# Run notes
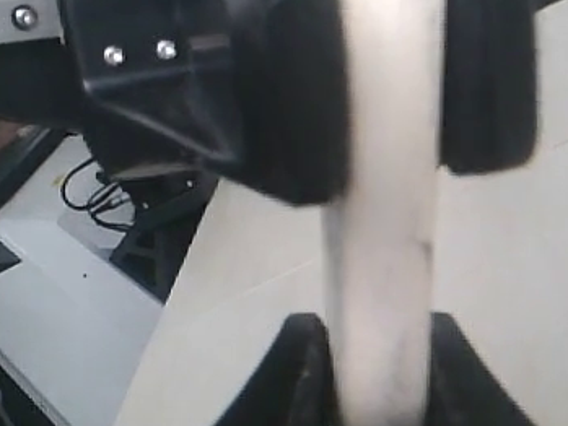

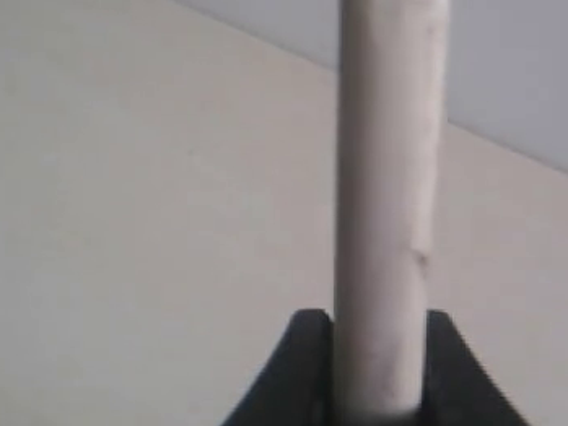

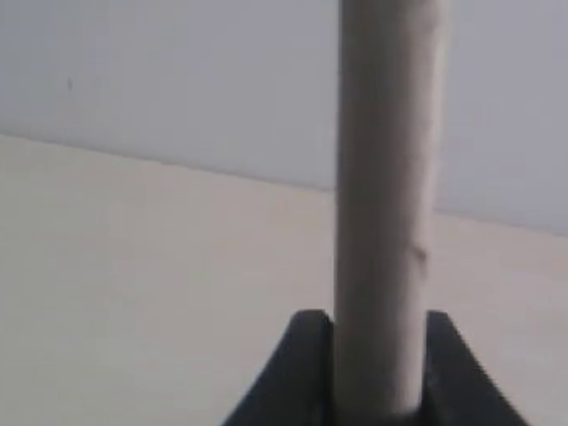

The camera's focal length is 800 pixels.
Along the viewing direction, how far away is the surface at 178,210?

The camera is 50.2 cm from the surface at 178,210.

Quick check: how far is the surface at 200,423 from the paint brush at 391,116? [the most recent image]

That's roughly 32.7 cm.

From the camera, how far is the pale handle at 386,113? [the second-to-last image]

Somewhere near 7.6 cm.

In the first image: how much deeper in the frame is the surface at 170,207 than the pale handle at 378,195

That's about 103.7 cm.

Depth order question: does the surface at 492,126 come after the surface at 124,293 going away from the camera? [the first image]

no

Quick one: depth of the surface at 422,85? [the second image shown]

It's 7.6 cm away.

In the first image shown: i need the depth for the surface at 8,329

The depth is 137.6 cm.

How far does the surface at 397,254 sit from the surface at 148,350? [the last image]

Roughly 34.3 cm.

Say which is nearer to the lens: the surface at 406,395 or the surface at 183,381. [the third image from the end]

The surface at 406,395 is closer.

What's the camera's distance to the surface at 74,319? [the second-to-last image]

Around 33.2 cm.

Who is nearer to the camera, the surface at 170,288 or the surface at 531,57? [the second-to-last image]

The surface at 170,288 is nearer the lens.

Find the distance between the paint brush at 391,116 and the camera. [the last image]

The paint brush at 391,116 sits about 7.8 cm away.

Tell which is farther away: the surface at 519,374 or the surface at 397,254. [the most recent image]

The farther one is the surface at 519,374.

